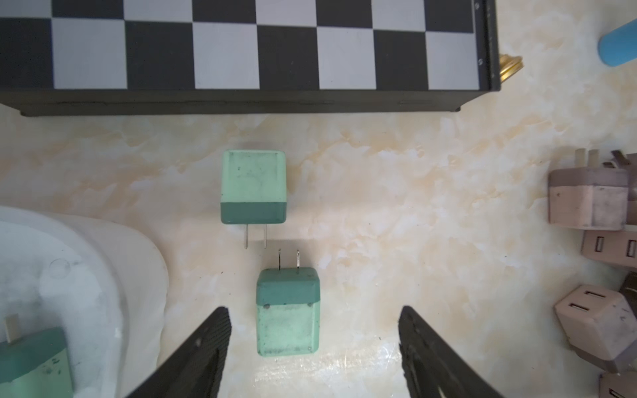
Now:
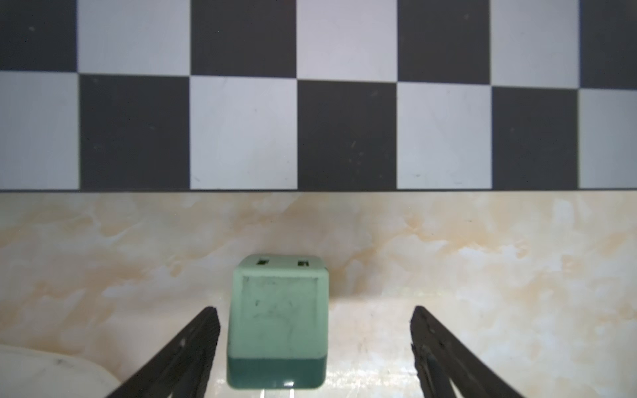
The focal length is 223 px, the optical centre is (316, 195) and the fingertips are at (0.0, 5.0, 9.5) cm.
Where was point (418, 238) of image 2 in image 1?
[350, 144]
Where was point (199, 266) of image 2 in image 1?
[198, 166]
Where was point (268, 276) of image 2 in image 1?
[245, 152]
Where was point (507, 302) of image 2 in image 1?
[412, 187]
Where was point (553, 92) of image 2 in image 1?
[410, 34]
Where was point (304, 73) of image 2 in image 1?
[260, 20]
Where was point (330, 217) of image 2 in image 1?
[288, 131]
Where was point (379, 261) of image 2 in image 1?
[324, 160]
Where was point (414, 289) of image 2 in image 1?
[349, 178]
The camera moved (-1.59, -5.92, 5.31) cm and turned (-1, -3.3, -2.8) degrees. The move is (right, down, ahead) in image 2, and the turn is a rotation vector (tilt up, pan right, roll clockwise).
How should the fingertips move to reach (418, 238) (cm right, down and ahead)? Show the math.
Same point in image 1: (350, 144)
Lens distortion: small, but non-square pixels can throw off triangulation
Depth by eye: about 11.7 cm
Right of the camera: about 5.4 cm
Down from the camera: about 2.1 cm
From the fingertips = (right, down, depth) - fingertips = (5.4, 2.1, 11.7) - (0.0, 5.0, 9.5) = (5.4, -2.9, 2.2) cm
Between the fingers? no
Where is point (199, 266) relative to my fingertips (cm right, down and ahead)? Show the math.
Same point in image 1: (198, 166)
Lens distortion: small
Corrected for the turn = (198, 166) rotated by (1, 3.3, 2.8) degrees = (215, 158)
Disparity in y = 158 - 266 = -108 px
Pixels from centre = 158 - 195 = -37 px
Depth = (focal length * move down - pixels from centre * move ahead) / disparity = (223 * (-5.92) - (-37) * 5.31) / (-108) = (-1320.16 - (-196.47)) / (-108) = -1123.69 / (-108) = 10.4 cm
Right of the camera: about -5.5 cm
Down from the camera: about 3.1 cm
From the fingertips = (right, down, depth) - fingertips = (-5.5, 3.1, 10.4) - (0.0, 5.0, 9.5) = (-5.5, -1.9, 0.9) cm
Between the fingers? no
